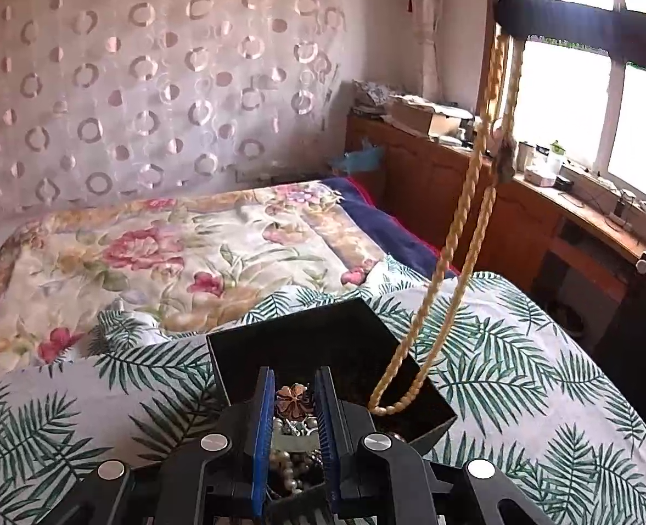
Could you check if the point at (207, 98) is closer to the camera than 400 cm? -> yep
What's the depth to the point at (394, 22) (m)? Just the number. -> 1.848
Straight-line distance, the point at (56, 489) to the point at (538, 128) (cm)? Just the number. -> 214.8
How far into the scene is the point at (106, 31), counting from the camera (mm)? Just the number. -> 1175
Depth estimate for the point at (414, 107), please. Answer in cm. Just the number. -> 160.8
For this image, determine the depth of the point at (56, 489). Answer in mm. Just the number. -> 139
